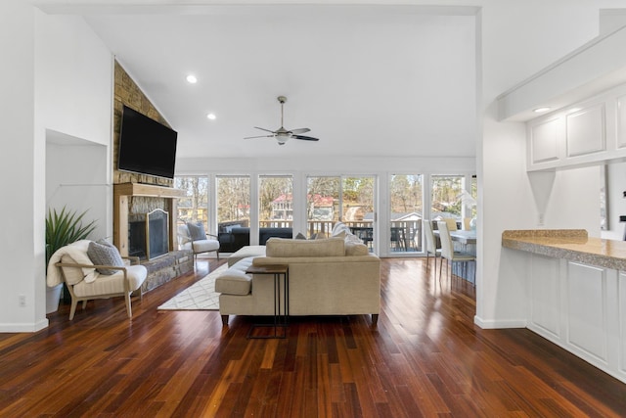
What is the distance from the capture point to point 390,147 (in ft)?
22.5

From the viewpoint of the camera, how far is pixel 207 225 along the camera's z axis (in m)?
7.27

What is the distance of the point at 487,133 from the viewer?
3092 millimetres

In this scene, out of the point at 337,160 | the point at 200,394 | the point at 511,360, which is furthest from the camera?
the point at 337,160

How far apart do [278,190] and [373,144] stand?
2.43 meters

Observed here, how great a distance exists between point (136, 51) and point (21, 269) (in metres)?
3.15

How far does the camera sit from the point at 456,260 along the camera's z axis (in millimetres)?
4582

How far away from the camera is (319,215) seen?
736 centimetres

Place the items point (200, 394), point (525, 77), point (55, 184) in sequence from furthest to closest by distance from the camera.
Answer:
point (55, 184)
point (525, 77)
point (200, 394)

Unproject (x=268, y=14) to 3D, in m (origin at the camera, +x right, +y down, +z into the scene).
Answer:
(-0.46, -2.01, 3.16)

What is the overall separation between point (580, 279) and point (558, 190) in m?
1.07

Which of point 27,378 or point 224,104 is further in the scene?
point 224,104

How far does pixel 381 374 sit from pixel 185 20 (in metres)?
4.46

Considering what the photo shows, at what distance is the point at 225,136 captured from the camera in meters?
6.41

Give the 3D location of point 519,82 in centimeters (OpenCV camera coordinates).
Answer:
(196, -120, 291)

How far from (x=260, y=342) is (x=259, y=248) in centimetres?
280

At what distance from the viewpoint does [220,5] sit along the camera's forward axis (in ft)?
9.86

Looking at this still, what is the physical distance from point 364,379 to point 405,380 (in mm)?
288

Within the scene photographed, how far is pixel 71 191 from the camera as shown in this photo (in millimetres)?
4203

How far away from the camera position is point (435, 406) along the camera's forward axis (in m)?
1.87

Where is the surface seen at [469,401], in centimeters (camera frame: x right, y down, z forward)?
(98, 121, 192)

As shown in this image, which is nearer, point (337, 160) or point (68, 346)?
point (68, 346)

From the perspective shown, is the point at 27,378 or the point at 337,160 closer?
the point at 27,378
